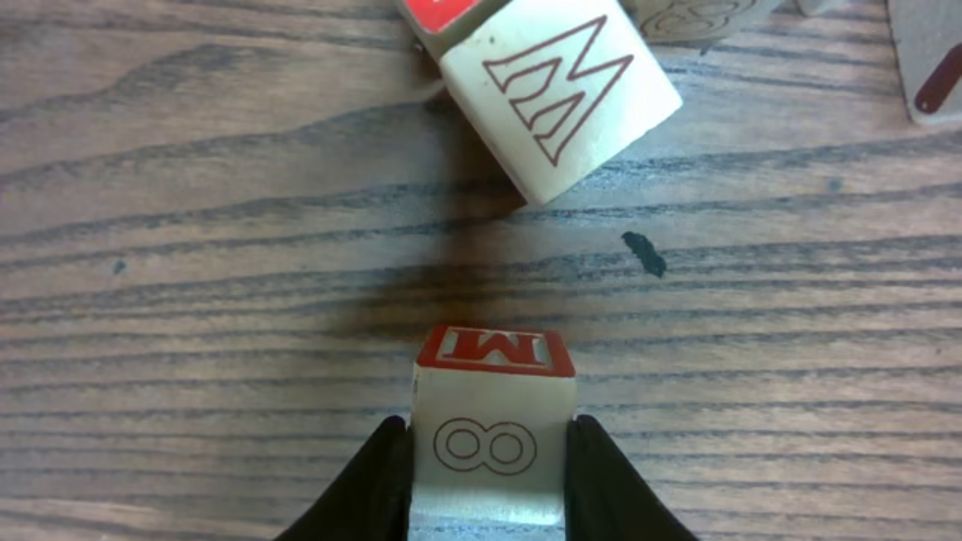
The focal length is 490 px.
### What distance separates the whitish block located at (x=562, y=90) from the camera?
0.081 m

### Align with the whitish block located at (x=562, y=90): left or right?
right

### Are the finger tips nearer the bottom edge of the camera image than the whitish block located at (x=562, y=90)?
yes

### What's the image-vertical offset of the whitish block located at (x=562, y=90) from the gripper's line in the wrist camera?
up by 0.064 m

